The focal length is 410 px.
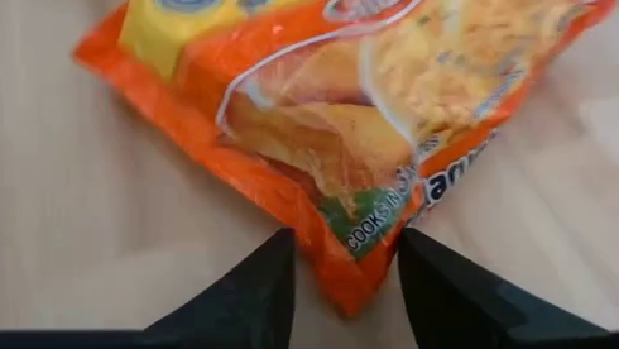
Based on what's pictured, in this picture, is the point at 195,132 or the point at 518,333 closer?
the point at 518,333

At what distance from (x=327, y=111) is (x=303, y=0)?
39 mm

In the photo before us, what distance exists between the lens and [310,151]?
99 mm

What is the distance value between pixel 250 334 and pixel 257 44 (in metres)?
0.076

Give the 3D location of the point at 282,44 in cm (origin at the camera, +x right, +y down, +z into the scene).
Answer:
(-0.7, -3.5, 11.0)

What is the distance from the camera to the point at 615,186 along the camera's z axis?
0.135 m

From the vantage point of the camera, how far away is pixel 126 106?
134 millimetres

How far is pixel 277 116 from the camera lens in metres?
0.102

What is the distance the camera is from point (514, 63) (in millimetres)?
119

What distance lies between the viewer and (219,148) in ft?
0.355

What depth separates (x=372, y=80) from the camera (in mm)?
106

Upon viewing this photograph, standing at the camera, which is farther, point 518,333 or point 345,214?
point 345,214

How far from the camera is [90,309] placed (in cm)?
10.3

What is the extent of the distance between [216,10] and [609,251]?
13.7 centimetres

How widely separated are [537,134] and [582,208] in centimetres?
2.9

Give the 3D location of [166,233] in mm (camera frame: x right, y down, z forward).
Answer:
(-40, 16, 114)

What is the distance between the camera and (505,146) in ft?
0.455

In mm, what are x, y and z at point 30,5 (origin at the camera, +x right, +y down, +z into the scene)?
(-104, -63, 152)

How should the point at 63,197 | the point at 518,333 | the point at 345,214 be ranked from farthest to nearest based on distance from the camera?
1. the point at 63,197
2. the point at 345,214
3. the point at 518,333

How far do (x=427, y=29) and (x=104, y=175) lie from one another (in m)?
0.103

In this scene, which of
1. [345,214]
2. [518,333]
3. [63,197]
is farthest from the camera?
[63,197]

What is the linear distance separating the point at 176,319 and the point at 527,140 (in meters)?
0.128
